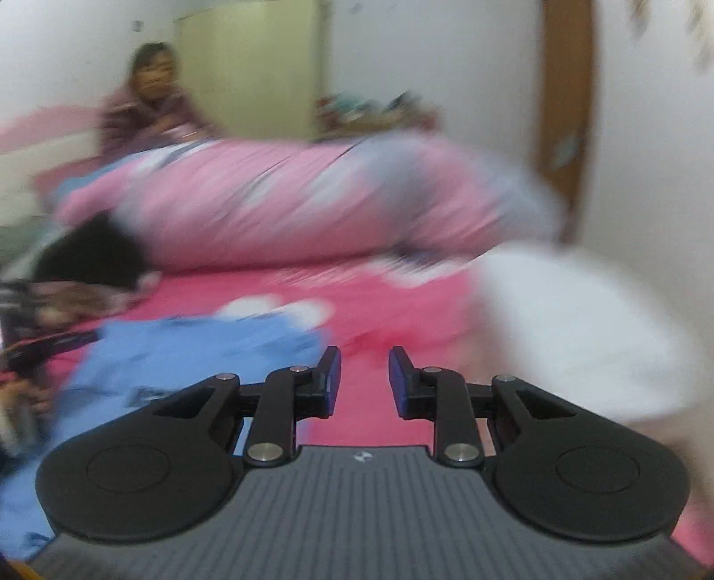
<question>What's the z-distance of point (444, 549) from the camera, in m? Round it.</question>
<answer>0.04m</answer>
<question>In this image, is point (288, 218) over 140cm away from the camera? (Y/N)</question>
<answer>N</answer>
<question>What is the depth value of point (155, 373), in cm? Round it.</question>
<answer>42cm</answer>
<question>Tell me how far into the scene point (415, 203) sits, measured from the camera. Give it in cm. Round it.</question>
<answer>70cm</answer>
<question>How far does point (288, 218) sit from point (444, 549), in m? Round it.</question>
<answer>0.66m</answer>
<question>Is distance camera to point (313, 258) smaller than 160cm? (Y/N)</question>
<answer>Y</answer>
